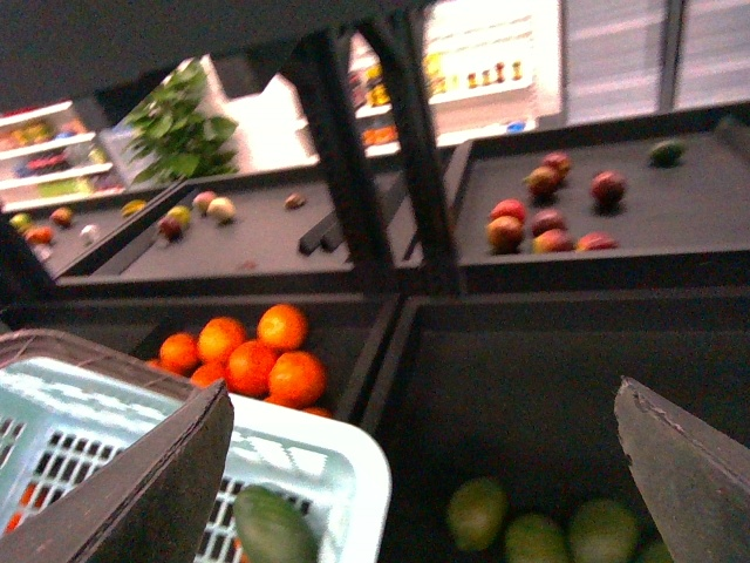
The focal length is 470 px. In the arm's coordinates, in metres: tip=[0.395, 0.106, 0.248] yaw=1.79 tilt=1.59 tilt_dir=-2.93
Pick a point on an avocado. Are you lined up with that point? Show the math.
Avocado: pixel (271, 527)
Spot straight below the gripper: below the image
Offset right in the image: about -0.146 m
Offset up in the image: about 0.137 m
Image right, in the arm's axes = (cos(yaw), sin(yaw)) = (cos(1.79), sin(1.79)) = (-0.217, 0.976)
Image up, in the arm's axes = (-sin(yaw), cos(yaw)) = (-0.976, -0.217)
Move = offset right * image right + offset up * image up = -0.146 * (-0.217, 0.976) + 0.137 * (-0.976, -0.217) = (-0.102, -0.172) m
Goal = tip + move = (0.395, 0.106) + (-0.102, -0.172) = (0.293, -0.066) m
Distance to move = sqrt((-0.102)^2 + (-0.172)^2) = 0.200 m
Lined up (within 0.02 m)? 0.200 >= 0.02, so no
